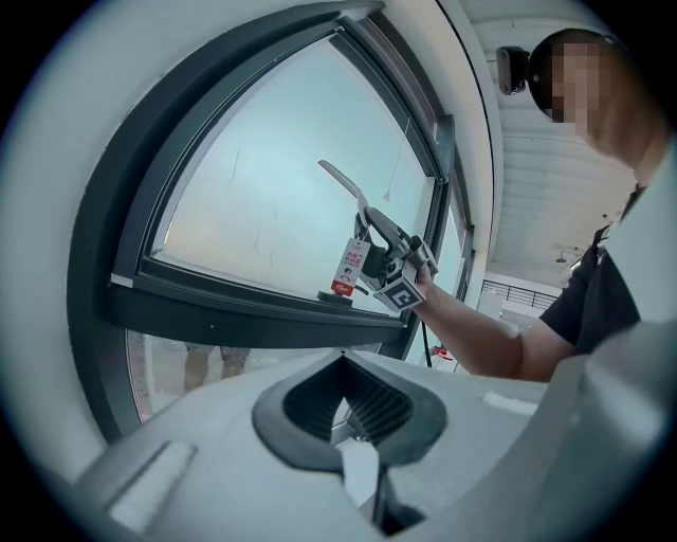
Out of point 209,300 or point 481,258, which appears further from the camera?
point 481,258

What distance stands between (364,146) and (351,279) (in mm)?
416

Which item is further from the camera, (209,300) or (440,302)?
(440,302)

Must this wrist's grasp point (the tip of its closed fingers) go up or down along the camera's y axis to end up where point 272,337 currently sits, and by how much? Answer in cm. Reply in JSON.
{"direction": "down", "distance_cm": 6.3}

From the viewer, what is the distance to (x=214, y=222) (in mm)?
219

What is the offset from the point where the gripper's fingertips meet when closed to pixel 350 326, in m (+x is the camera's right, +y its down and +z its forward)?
(0.017, 0.089, 0.299)

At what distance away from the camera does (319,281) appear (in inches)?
15.22

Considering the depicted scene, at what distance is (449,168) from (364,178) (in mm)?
661

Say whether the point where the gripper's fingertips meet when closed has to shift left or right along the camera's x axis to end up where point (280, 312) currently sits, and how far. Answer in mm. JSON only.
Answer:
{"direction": "left", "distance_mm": 113}

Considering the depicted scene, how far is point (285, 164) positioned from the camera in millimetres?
277

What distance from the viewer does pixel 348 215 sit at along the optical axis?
0.413 metres

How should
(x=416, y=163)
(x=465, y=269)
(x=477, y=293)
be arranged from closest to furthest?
(x=416, y=163) < (x=465, y=269) < (x=477, y=293)

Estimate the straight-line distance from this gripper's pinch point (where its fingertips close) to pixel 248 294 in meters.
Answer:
0.203

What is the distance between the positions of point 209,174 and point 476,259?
352.1 centimetres

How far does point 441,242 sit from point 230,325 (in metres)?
0.848

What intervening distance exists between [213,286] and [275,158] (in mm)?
261

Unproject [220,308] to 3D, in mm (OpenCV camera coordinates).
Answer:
(-173, 51, 193)

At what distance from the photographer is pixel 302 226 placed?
13.01 inches

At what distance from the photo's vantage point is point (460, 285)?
6.094ft

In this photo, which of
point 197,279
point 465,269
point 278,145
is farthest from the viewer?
point 465,269

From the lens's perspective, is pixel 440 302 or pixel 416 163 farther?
pixel 416 163

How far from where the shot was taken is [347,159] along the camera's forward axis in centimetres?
37.3

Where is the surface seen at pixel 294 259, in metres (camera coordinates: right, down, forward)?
(-0.100, -0.028, 0.333)

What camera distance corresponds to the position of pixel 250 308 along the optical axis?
224mm

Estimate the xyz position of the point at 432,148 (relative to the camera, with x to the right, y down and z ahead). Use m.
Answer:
(0.379, -0.520, 0.513)

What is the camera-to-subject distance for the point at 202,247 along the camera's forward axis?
0.213m

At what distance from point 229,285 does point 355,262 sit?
0.680ft
